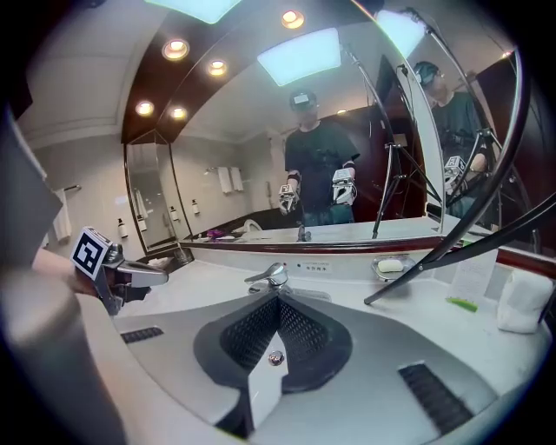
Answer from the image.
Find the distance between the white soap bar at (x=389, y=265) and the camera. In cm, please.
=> Roughly 24.3 centimetres from the viewpoint.
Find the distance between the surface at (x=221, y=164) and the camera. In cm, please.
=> Roughly 167.8 centimetres from the viewpoint.
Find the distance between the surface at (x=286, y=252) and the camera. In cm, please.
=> Roughly 42.2 centimetres from the viewpoint.
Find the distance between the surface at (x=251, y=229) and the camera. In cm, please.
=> Roughly 177.6 centimetres from the viewpoint.
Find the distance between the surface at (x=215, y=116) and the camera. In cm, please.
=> Roughly 123.4 centimetres from the viewpoint.
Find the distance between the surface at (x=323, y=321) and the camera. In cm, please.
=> Roughly 6.5 centimetres from the viewpoint.
